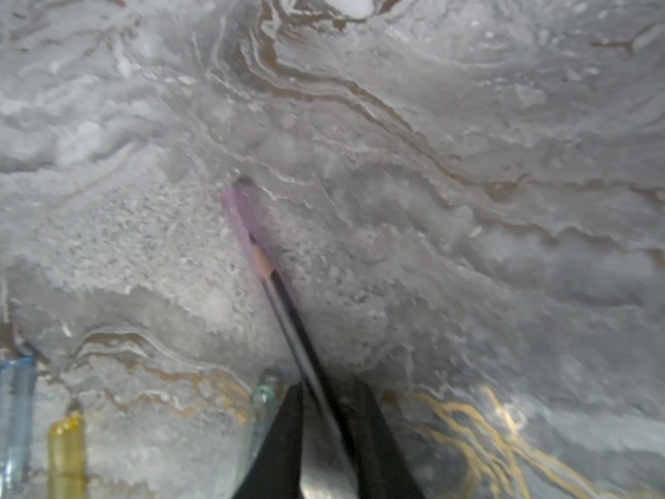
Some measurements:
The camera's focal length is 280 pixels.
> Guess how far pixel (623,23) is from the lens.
About 8.7 centimeters from the camera.
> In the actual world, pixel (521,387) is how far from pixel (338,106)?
I'd say 10.2 centimeters.
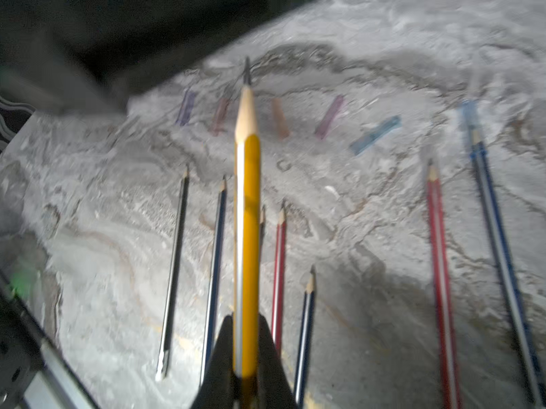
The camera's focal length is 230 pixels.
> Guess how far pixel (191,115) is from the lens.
About 28.2 centimeters from the camera.
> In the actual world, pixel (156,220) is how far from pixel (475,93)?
I'd say 32.1 centimeters.
